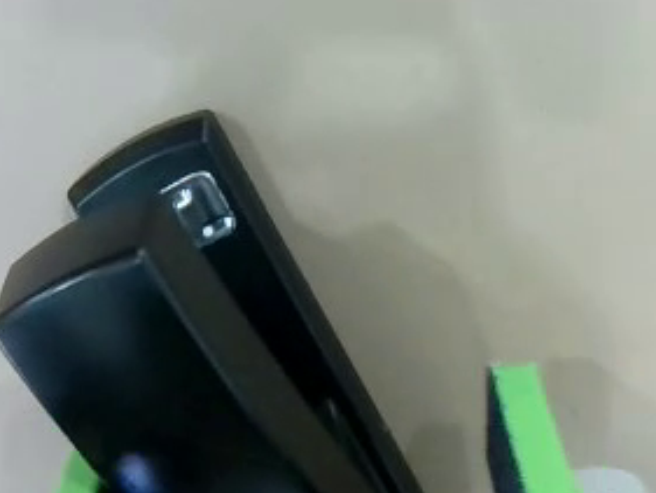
Along the optical axis, the spot at (428, 360) is offset behind the small black stapler @ (225, 426) by 5.5 centimeters.
Along the optical axis, the spot at (619, 421) is offset behind the spot at (222, 304) by 5.0 centimeters.
Along the optical axis, the spot at (335, 274) is offset behind the spot at (138, 307) by 5.9 centimeters.
In camera coordinates, the spot at (342, 470) has a depth of 13.4 centimeters.
The camera sees the spot at (232, 353) at a depth of 11.5 centimeters.
